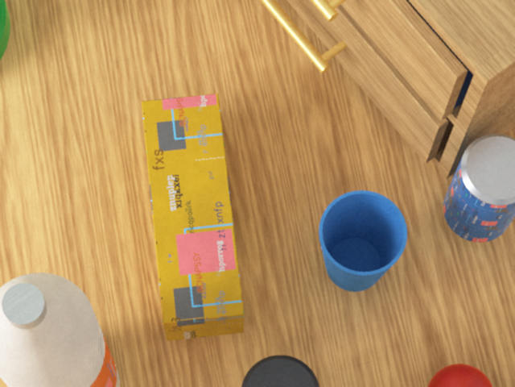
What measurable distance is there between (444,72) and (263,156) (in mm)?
257

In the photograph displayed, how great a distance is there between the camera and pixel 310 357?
132.0cm

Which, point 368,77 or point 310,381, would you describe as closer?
point 310,381

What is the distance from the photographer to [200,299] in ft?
4.142

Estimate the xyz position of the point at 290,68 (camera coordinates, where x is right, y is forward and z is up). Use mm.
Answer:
(33, 1410, 122)

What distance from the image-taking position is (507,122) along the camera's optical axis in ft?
4.421

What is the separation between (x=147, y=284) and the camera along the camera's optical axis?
1.340 meters

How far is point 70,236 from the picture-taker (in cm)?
135.4

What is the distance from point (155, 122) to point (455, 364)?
34.7cm

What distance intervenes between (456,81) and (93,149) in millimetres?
383

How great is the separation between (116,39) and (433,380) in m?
0.457

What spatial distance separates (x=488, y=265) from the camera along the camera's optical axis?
53.13 inches

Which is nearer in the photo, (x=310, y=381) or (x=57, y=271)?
(x=310, y=381)

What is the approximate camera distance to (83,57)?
4.631 ft

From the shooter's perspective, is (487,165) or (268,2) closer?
(487,165)

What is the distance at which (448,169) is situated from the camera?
53.35 inches

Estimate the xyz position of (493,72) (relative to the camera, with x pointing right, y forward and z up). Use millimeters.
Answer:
(189, 1152, 97)
